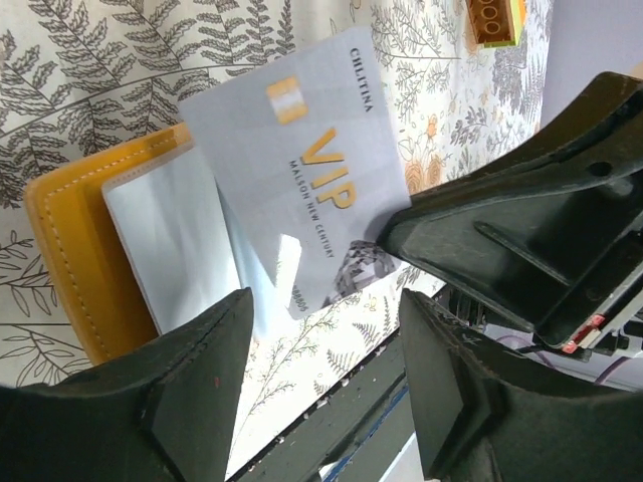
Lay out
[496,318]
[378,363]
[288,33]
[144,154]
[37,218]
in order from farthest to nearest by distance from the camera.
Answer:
[496,318] > [378,363] > [288,33] > [144,154] > [37,218]

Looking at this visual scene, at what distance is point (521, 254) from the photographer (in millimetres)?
159

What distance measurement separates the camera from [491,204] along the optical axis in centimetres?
15.0

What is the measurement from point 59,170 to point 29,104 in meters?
0.031

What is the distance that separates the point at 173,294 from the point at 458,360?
0.088 metres

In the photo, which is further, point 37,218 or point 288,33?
point 288,33

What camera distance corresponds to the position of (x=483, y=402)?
0.219 ft

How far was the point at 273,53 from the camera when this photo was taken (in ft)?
0.615

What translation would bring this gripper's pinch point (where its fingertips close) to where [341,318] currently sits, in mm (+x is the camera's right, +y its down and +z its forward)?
(10, 28, 120)

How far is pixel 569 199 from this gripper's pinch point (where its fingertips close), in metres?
0.097

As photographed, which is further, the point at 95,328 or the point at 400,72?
the point at 400,72

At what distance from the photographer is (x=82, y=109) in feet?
0.421

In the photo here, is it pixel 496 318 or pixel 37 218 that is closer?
pixel 37 218

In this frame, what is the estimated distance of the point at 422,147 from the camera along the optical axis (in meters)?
0.328

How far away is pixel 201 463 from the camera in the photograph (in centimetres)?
9.0

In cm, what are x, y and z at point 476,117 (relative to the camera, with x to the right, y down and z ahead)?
(15.4, -12.2, 42.4)

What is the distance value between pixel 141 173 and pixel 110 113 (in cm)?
3.2

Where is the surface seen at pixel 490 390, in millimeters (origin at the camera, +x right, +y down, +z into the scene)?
(26, 23, 65)

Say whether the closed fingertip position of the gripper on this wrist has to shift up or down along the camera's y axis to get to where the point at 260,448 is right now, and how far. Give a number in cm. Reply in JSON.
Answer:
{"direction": "down", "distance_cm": 8.7}

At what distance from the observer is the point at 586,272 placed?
0.159 m

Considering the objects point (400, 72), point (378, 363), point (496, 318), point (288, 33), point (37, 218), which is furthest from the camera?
point (496, 318)

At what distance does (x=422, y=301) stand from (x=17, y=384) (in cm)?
11.9

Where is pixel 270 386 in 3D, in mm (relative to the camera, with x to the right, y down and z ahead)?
(-26, 74, 221)

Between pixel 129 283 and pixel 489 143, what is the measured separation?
0.442 m

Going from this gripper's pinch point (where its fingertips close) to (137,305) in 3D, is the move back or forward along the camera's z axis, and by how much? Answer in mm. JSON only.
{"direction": "back", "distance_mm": 23}

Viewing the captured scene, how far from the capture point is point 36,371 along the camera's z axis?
0.129 meters

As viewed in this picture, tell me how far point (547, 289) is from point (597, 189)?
42 mm
